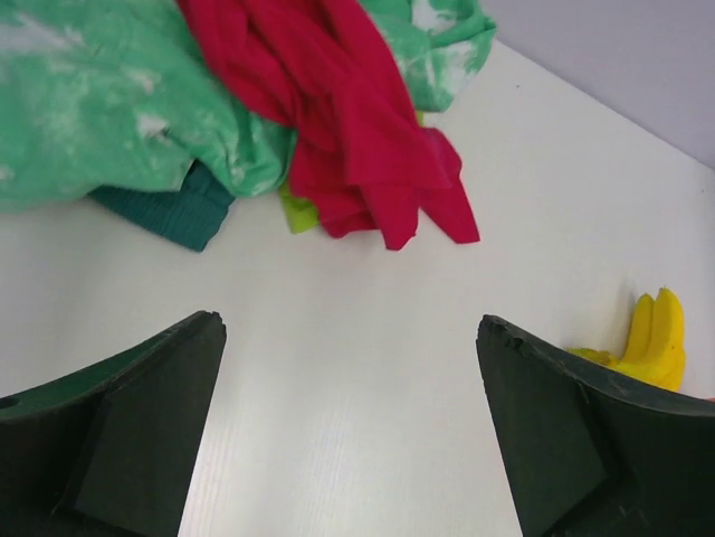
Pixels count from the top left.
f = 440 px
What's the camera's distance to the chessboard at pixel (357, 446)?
Not in this picture.
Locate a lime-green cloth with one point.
(296, 208)
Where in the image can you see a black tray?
Not found.
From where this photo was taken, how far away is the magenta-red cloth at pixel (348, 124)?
Roughly 32.3 cm.
